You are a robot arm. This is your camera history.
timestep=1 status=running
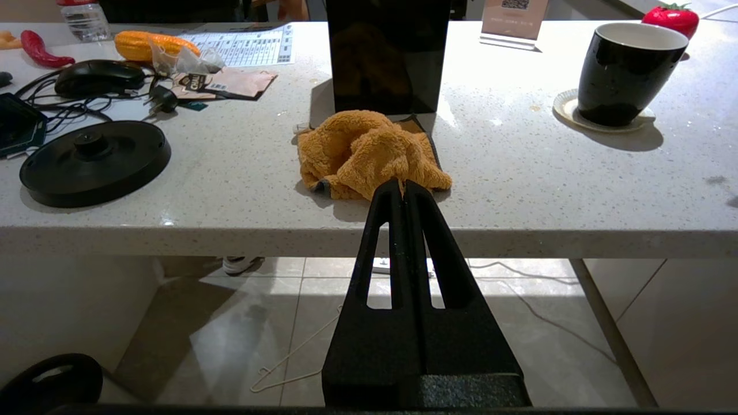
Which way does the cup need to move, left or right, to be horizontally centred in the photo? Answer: Left.
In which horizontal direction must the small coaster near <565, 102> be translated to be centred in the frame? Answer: Left.
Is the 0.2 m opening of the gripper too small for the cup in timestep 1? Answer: No.
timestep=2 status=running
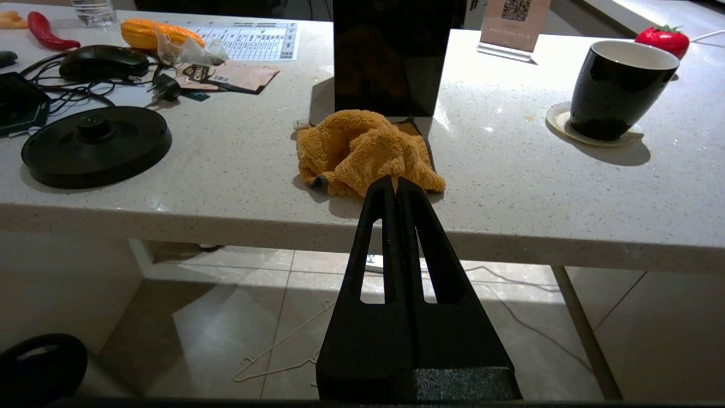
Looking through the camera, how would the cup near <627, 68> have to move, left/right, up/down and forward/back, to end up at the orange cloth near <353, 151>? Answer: Left: 0.290 m / down: 0.100 m / back: 0.069 m.
